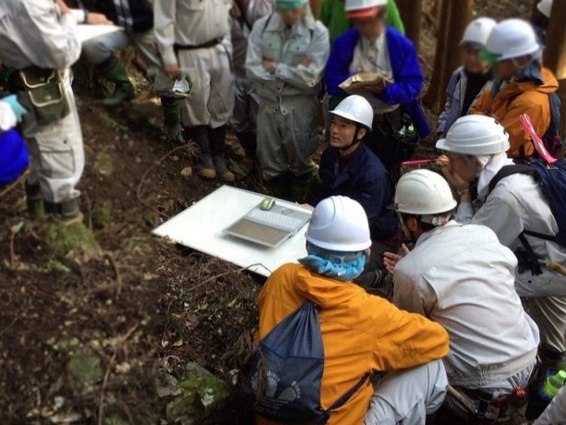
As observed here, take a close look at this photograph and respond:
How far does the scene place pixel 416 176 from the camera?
3760 mm

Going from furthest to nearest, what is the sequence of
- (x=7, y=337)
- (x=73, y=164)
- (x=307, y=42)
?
(x=307, y=42)
(x=73, y=164)
(x=7, y=337)

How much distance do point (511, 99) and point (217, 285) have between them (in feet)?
8.50

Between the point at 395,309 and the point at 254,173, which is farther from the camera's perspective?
the point at 254,173

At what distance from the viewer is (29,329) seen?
3.10m

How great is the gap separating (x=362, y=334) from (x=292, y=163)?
9.72 feet

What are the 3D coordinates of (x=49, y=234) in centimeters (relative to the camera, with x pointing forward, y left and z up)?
(372, 141, -13)

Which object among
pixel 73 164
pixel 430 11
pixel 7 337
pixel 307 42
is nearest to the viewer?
pixel 7 337

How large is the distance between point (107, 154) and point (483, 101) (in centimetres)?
311

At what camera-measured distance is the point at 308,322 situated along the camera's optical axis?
3080 millimetres

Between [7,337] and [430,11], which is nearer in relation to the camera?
[7,337]

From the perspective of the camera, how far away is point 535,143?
175 inches

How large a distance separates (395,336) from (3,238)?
229 centimetres

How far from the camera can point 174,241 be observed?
464 cm

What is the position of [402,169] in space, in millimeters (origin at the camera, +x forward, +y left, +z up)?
(5530, -1066, 391)

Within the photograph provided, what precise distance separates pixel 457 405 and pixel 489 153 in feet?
5.08

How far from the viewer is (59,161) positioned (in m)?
3.74

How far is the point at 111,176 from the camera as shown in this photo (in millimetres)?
4791

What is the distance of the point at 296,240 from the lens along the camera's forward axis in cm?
478

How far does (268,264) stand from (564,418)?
2182 millimetres

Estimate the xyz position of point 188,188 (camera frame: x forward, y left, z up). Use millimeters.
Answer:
(5458, 837, 222)

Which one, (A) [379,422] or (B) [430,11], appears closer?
(A) [379,422]

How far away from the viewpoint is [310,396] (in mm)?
3004
